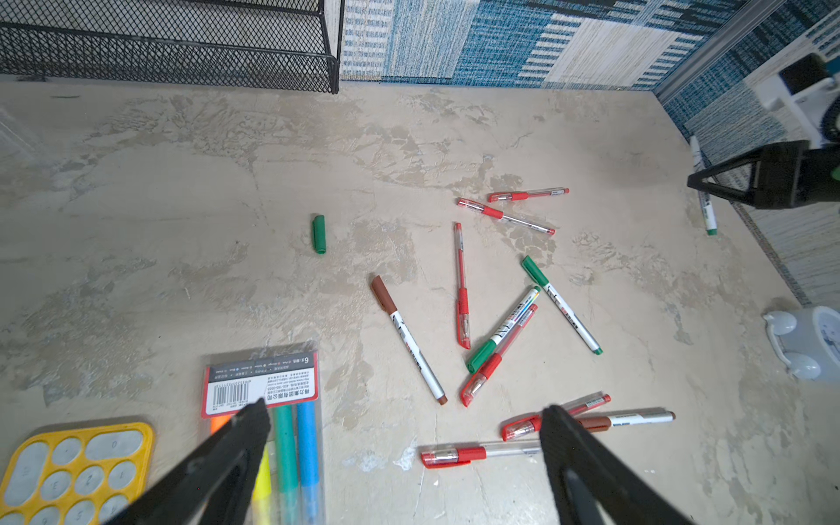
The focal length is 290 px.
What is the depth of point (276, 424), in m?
0.25
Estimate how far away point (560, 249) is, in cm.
41.8
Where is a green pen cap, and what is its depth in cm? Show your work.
Location: (319, 228)
Edge pixels: (318, 215), (320, 253)
Size in the image = √((320 − 318)² + (253 − 215)²) = 38 px
Physical size ≈ 4.1 cm
Distance = focal length × physical size / size in the image = 290 × 4.1 / 38 = 31.3 cm
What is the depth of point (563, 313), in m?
0.38
